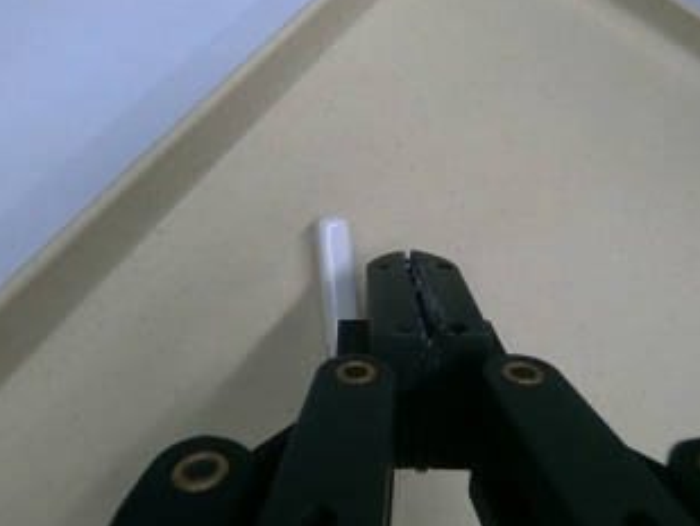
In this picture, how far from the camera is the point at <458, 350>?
0.073 m

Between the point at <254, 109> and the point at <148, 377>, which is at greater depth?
the point at <254, 109>

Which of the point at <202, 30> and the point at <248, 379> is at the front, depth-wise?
the point at <248, 379>

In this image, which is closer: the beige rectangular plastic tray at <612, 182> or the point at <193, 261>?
the point at <193, 261>

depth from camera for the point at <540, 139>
0.143 m

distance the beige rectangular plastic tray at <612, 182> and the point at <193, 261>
0.119 m

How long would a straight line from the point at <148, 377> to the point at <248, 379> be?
0.020 m

